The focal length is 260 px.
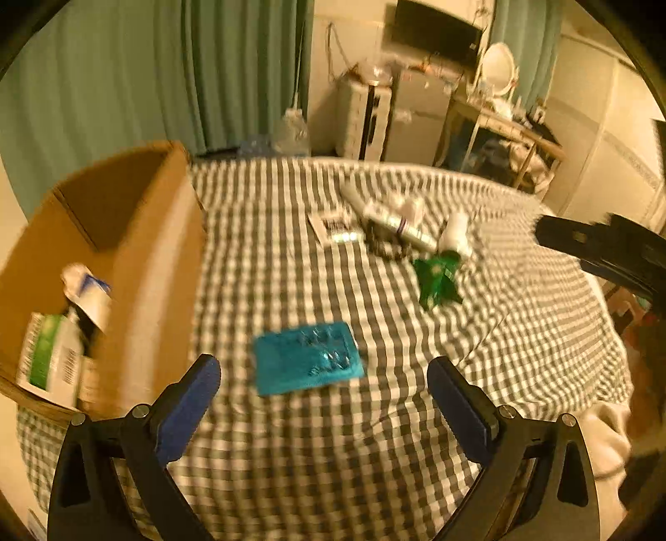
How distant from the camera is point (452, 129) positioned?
1.494 m

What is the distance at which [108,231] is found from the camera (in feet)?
0.860

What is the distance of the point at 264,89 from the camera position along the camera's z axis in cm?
137.8

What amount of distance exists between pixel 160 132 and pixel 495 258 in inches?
67.16

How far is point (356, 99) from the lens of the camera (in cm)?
116.2

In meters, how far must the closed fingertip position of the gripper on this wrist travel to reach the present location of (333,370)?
0.109

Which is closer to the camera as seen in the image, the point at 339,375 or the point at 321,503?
the point at 321,503

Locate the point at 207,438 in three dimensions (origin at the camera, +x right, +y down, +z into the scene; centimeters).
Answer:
(-10.3, 13.6, 18.1)

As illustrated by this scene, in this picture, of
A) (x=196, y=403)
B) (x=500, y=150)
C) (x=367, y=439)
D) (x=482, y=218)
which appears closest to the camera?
(x=196, y=403)

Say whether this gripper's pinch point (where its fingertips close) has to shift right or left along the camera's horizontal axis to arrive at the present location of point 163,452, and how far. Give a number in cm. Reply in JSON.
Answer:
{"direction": "left", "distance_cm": 4.8}

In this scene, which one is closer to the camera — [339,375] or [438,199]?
[339,375]

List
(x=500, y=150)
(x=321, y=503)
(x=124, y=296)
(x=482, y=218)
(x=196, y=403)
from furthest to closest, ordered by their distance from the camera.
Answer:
(x=500, y=150), (x=482, y=218), (x=321, y=503), (x=124, y=296), (x=196, y=403)

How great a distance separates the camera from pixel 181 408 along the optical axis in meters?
0.070

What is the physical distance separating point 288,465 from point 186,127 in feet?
6.476

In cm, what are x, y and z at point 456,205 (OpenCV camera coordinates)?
(23.2, -13.8, 39.2)

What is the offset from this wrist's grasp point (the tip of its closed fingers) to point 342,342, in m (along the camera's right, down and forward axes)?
(0.019, 0.021, 0.115)

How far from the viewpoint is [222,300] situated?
0.269 meters

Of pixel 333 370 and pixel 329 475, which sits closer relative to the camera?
pixel 329 475

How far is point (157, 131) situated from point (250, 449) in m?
1.650

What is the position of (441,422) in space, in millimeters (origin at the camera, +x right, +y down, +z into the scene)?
(113, 132, 202)

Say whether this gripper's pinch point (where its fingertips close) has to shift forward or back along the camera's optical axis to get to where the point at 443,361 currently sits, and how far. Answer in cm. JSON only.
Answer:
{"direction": "back", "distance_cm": 3.5}

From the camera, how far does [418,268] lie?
0.306 m

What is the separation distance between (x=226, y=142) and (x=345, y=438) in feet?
6.775

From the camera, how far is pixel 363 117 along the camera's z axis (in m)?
1.261

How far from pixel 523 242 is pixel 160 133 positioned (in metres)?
1.748

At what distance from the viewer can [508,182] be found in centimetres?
120.9

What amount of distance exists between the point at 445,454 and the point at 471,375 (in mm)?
90
